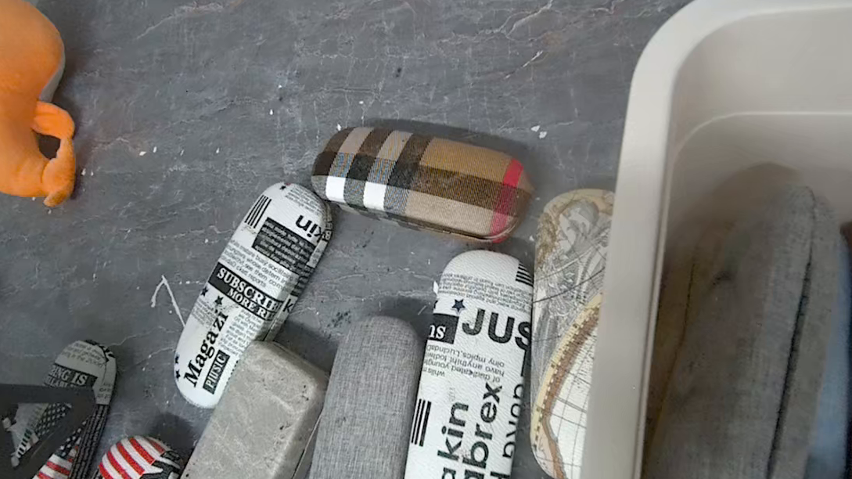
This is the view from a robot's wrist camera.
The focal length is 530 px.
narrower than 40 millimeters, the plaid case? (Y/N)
N
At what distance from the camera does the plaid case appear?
345 millimeters
